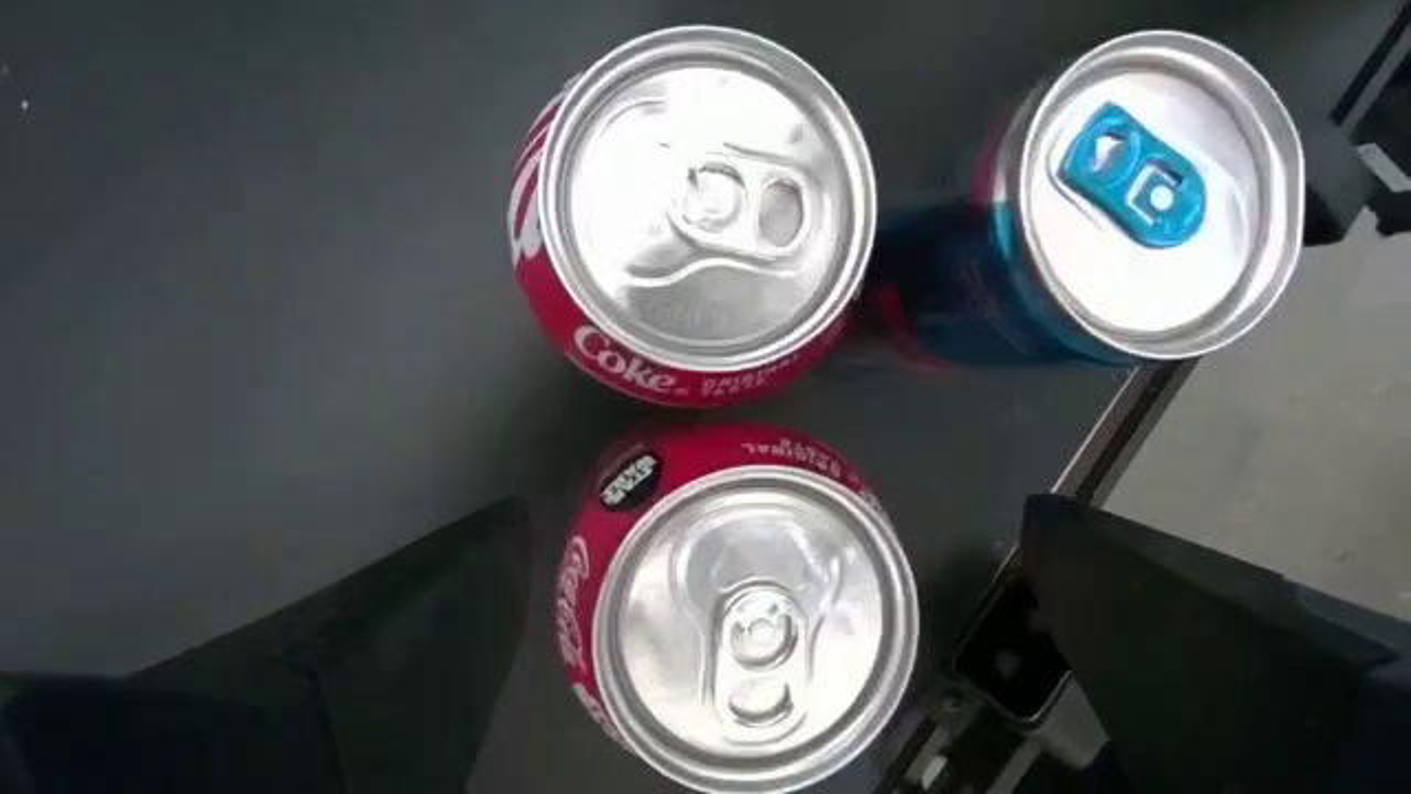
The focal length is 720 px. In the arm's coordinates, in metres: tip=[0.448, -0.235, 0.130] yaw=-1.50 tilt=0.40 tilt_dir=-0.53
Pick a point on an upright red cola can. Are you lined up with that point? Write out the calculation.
Upright red cola can: pixel (739, 607)
Going straight down, the gripper lands at: (758, 518)
Offset right in the picture ≈ -0.003 m
Offset up in the picture ≈ -0.015 m
Picture right, in the arm's axes = (cos(yaw), sin(yaw)) = (cos(-1.50), sin(-1.50)) = (0.071, -0.997)
Picture up, in the arm's axes = (-sin(yaw), cos(yaw)) = (0.997, 0.071)
Move = offset right * picture right + offset up * picture up = -0.003 * (0.071, -0.997) + (-0.015) * (0.997, 0.071) = (-0.015, 0.002) m
Target = tip + move = (0.448, -0.235) + (-0.015, 0.002) = (0.433, -0.233) m
Distance to move = sqrt((-0.015)^2 + 0.002^2) = 0.015 m
Lined up (within 0.02 m)? 0.015 < 0.02, so yes
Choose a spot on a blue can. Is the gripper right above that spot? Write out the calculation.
Blue can: pixel (1147, 199)
Going straight down, the gripper lands at: (758, 518)
Offset right in the picture ≈ 0.061 m
Offset up in the picture ≈ 0.053 m
Picture right, in the arm's axes = (cos(yaw), sin(yaw)) = (cos(-1.50), sin(-1.50)) = (0.071, -0.997)
Picture up, in the arm's axes = (-sin(yaw), cos(yaw)) = (0.997, 0.071)
Move = offset right * picture right + offset up * picture up = 0.061 * (0.071, -0.997) + 0.053 * (0.997, 0.071) = (0.057, -0.057) m
Target = tip + move = (0.448, -0.235) + (0.057, -0.057) = (0.505, -0.292) m
Distance to move = sqrt(0.057^2 + (-0.057)^2) = 0.081 m
Lined up (within 0.02 m)? 0.081 >= 0.02, so no
